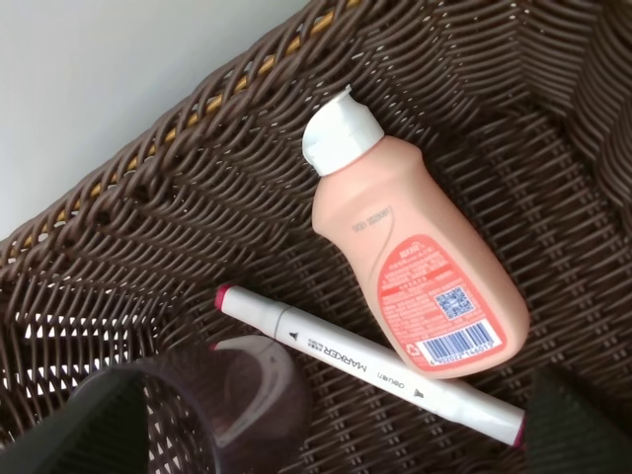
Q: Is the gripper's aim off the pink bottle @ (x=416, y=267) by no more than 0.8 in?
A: No.
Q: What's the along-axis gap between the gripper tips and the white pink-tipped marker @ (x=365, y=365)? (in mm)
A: 120 mm.
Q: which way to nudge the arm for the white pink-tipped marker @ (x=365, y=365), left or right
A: Right.
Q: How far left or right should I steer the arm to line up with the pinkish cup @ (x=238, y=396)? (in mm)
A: 35 mm left.
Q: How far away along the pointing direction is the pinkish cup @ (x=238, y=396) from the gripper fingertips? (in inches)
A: 3.5 in.
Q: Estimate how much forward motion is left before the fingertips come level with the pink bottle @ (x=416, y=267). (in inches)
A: 3.8 in.
